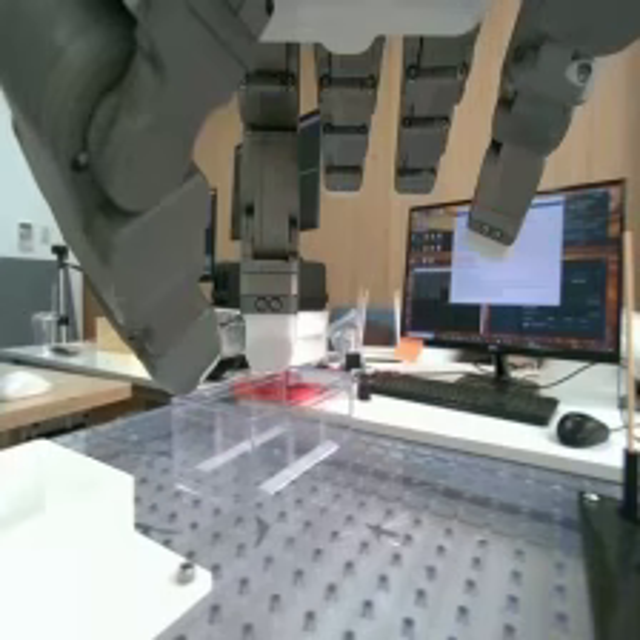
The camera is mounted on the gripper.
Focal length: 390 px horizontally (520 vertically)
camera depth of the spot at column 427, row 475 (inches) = 15
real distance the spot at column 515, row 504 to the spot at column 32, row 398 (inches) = 34
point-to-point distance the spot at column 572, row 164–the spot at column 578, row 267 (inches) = 72
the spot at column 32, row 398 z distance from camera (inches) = 31
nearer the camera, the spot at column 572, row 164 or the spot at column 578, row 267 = spot at column 578, row 267
